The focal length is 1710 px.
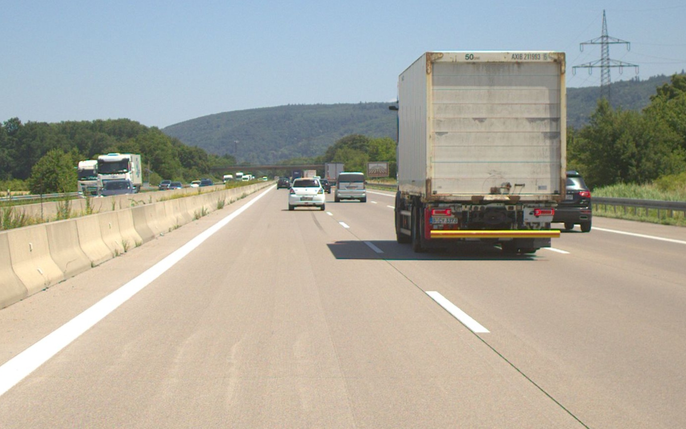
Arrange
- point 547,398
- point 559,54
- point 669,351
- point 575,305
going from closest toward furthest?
point 547,398 < point 669,351 < point 575,305 < point 559,54

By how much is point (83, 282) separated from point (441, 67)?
9.69 m

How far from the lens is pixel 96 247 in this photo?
2857 cm

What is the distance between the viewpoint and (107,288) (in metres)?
23.1

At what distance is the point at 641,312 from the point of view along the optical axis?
19.5 m

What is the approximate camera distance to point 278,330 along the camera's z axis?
1706 cm

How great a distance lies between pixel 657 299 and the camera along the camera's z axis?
70.2ft

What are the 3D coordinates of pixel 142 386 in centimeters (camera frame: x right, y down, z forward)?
(-146, 124, 1245)

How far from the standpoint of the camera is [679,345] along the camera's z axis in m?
15.7

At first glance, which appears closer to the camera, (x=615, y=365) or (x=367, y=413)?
(x=367, y=413)

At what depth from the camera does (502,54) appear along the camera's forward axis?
30.1m

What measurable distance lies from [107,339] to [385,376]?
385 centimetres

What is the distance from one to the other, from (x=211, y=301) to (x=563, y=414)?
10.2 meters

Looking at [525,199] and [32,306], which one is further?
[525,199]

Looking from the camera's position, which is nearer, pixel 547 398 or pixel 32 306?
pixel 547 398

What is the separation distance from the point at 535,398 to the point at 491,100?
18.5 m

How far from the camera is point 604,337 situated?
1642 cm

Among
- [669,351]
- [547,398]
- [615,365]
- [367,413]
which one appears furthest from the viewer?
[669,351]

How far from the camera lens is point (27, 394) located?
12026 millimetres

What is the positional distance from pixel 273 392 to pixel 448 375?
5.73ft

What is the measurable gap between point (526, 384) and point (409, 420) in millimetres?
2229

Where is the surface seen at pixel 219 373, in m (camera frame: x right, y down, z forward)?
(-0.96, 1.24, 13.42)

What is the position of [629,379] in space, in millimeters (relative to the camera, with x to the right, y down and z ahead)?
(2176, 1245, 13101)
